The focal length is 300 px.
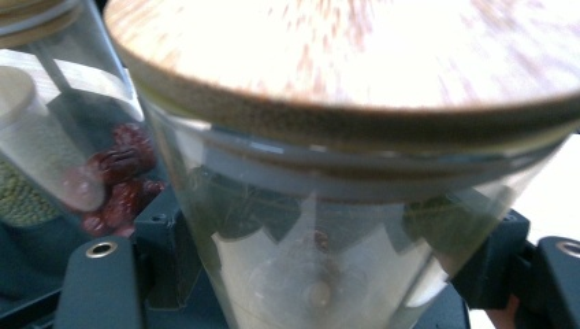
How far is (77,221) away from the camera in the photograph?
0.574 ft

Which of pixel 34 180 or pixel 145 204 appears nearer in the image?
pixel 34 180

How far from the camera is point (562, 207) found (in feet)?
0.769

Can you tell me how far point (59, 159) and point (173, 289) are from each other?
109mm

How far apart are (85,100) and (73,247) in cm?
12.0

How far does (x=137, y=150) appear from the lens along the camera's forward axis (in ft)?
0.554

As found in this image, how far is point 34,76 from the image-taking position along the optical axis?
0.115 m

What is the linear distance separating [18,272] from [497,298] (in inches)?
9.94

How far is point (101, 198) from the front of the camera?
16.0cm

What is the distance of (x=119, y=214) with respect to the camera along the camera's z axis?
0.171 m

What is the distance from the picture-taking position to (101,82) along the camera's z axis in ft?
0.448

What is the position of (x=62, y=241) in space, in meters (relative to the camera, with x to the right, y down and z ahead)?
(-0.155, 0.053, 0.201)

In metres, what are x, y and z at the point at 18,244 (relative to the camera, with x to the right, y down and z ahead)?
(-0.183, 0.054, 0.200)

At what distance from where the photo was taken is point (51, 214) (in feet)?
0.688

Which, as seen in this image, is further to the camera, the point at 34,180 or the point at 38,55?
the point at 34,180

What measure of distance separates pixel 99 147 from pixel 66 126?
1.8cm

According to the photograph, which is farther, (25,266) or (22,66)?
(25,266)

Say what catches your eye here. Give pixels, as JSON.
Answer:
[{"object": "glass jar", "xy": [342, 226]}]
